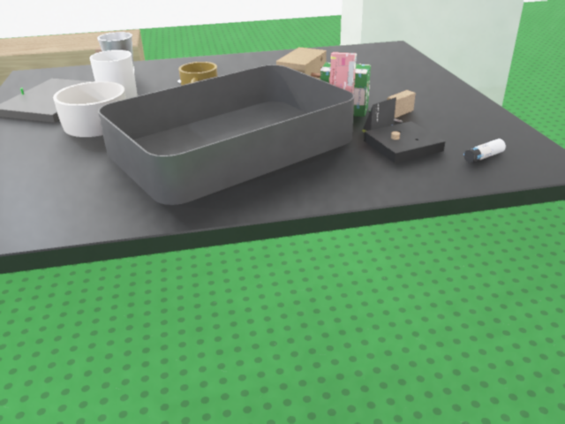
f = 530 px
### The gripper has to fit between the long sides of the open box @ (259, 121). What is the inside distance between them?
24.2 centimetres

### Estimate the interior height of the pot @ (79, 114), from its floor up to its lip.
5.5 centimetres

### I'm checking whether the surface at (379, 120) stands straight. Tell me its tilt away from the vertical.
0 deg

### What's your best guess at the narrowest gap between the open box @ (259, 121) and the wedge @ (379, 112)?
2.5 centimetres

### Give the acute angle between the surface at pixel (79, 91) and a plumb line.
1 deg

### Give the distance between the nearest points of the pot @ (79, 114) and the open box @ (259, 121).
5.2 centimetres

